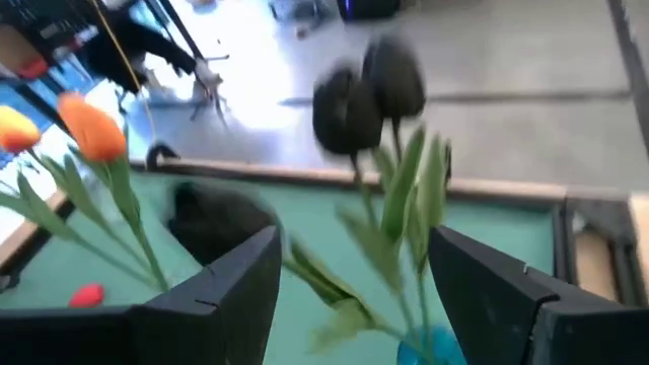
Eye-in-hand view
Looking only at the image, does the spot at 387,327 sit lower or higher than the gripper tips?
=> lower
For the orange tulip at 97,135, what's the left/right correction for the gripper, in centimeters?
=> left 18.6 centimeters
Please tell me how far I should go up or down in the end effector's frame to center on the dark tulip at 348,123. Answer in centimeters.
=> up 2.6 centimeters
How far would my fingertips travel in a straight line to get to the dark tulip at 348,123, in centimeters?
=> ~7.2 centimeters
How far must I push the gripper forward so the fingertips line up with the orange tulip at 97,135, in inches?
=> ~5.8 inches
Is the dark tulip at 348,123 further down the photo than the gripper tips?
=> no
